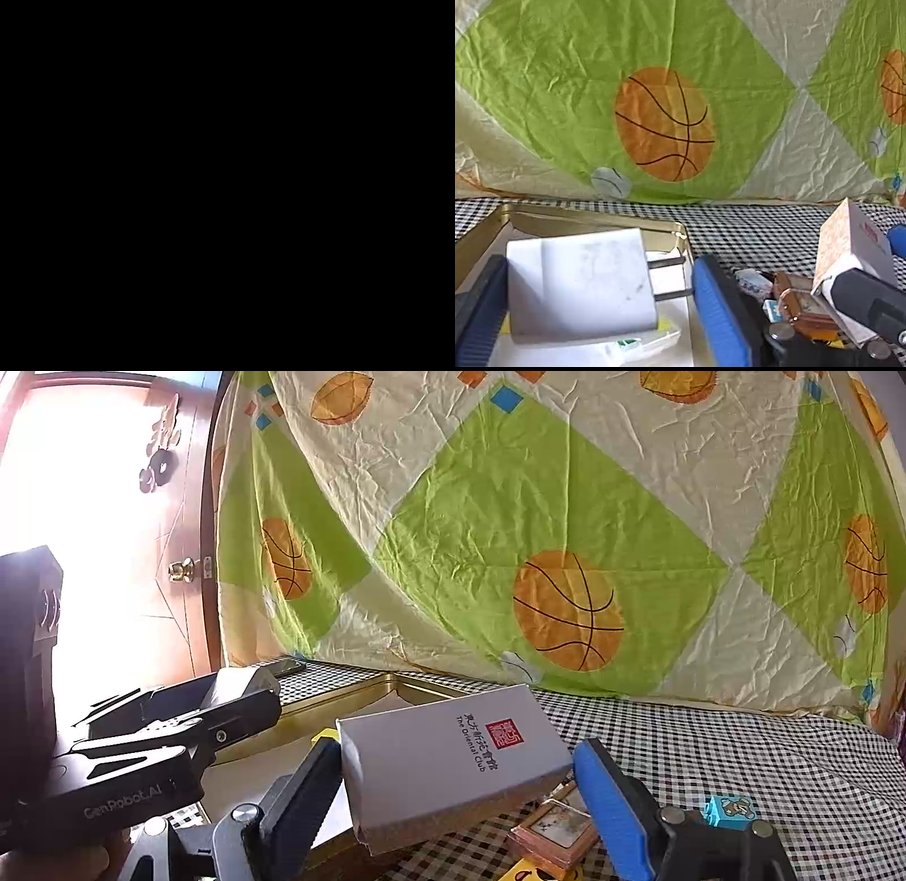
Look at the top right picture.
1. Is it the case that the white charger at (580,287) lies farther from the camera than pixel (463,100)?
No.
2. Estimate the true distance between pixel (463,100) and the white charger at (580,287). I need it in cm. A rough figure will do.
41 centimeters.
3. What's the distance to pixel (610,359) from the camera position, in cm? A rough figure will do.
22 centimeters.
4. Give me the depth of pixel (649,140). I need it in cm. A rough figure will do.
48 centimeters.
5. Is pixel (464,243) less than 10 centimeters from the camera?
No.
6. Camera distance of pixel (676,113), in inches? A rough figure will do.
19 inches.
